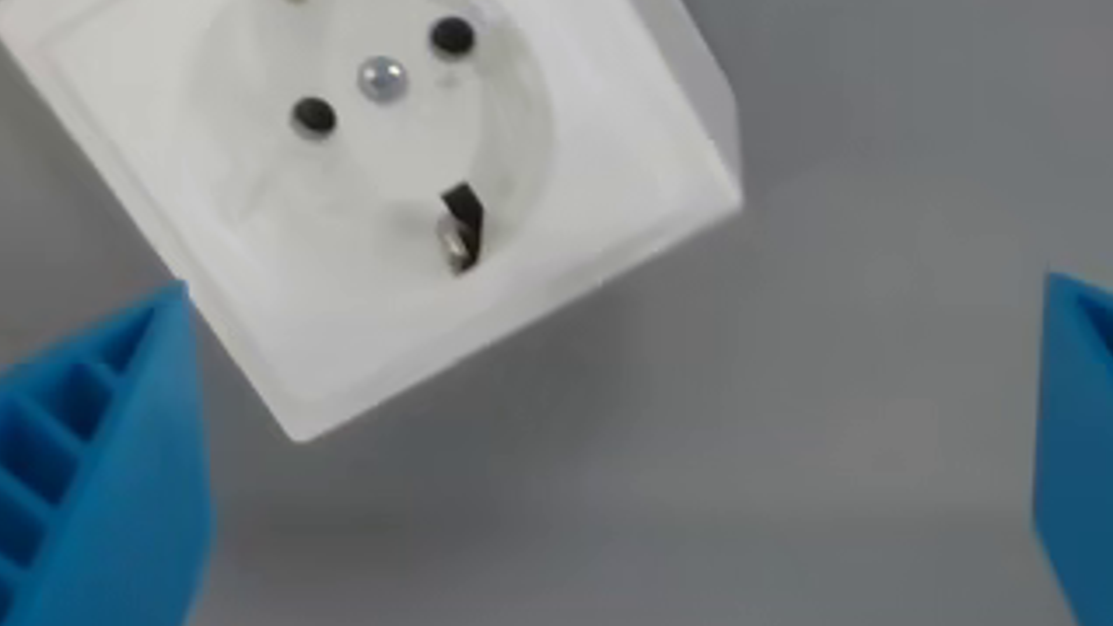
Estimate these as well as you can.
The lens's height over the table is 268 mm.
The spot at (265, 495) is 0 mm above the table.
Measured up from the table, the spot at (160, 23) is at 49 mm.
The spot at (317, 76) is 33 mm above the table.
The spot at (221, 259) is 48 mm above the table.
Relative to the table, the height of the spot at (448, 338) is 48 mm.
